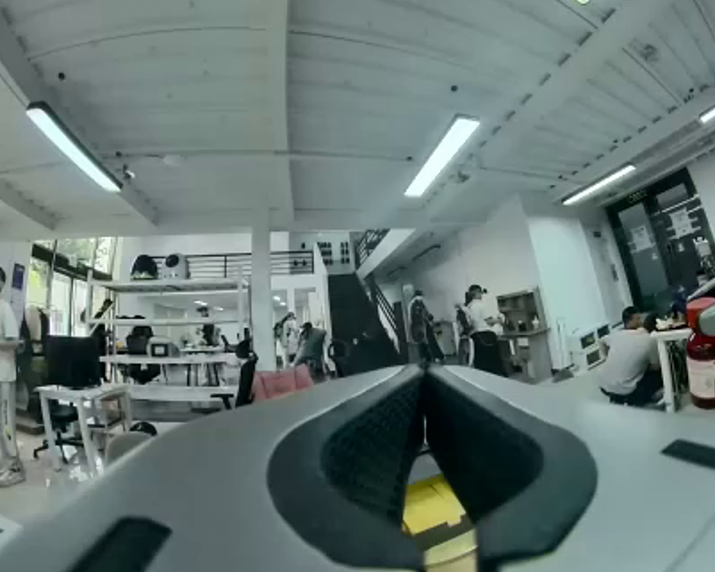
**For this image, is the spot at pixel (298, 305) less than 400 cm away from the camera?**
no

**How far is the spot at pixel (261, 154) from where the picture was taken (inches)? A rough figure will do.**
93 in

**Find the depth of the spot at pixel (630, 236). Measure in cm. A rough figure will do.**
350 cm

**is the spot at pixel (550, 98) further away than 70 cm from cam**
yes

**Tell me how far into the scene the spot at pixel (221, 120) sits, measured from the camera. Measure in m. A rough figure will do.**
1.92 m

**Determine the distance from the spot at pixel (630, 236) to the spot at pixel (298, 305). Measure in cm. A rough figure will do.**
891 cm

